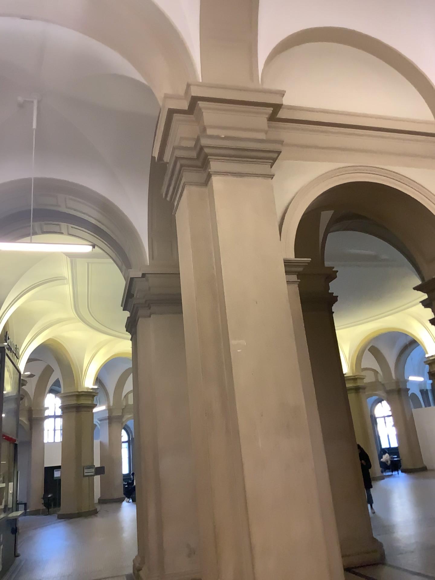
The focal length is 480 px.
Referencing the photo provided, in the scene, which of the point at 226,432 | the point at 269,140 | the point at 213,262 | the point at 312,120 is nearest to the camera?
the point at 226,432

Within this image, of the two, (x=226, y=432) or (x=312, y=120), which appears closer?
(x=226, y=432)

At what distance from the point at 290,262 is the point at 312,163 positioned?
3.73 ft

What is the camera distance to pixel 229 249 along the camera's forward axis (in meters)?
3.82

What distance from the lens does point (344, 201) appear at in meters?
4.84

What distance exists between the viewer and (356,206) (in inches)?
194

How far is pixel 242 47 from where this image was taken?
4.48 meters

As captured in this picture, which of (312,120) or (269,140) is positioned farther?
(312,120)

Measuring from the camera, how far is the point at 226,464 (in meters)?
3.38

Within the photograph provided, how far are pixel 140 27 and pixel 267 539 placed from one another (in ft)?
14.7

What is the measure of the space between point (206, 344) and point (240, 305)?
0.41 meters

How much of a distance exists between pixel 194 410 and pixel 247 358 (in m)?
0.72

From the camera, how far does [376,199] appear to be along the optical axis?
4.82m

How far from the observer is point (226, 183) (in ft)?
13.2

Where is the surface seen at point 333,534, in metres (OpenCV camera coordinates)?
(0.83, 1.78, 3.41)

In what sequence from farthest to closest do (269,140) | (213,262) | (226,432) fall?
(269,140), (213,262), (226,432)

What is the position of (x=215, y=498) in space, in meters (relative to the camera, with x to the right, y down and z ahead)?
(-0.01, 1.50, 3.36)

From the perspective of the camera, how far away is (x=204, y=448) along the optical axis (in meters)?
3.66

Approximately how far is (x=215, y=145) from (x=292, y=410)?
2.25 metres

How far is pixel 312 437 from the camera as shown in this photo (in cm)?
347

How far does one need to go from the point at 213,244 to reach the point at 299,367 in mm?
1159

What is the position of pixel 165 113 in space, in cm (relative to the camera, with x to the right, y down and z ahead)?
(-49, -162, 457)

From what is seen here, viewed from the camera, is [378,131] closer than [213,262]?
No
